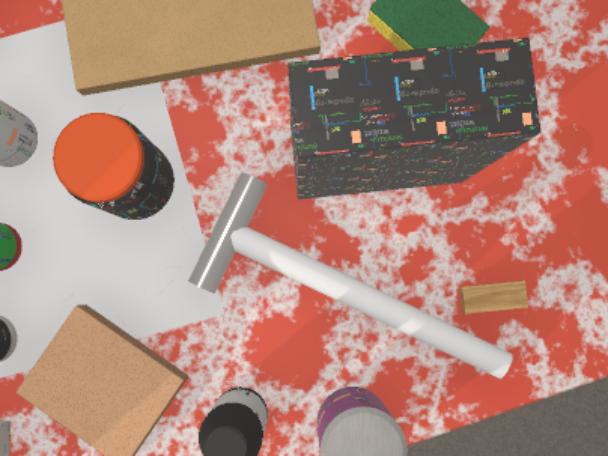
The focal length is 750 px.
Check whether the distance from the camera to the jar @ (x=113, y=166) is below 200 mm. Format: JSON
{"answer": false}
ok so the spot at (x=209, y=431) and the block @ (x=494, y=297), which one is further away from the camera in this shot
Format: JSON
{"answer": "block @ (x=494, y=297)"}
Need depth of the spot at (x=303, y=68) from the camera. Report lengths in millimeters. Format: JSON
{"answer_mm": 474}
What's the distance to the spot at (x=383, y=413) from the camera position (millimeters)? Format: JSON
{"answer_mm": 566}
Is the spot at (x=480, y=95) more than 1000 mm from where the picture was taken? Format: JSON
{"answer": false}
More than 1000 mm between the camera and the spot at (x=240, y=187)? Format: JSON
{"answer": false}
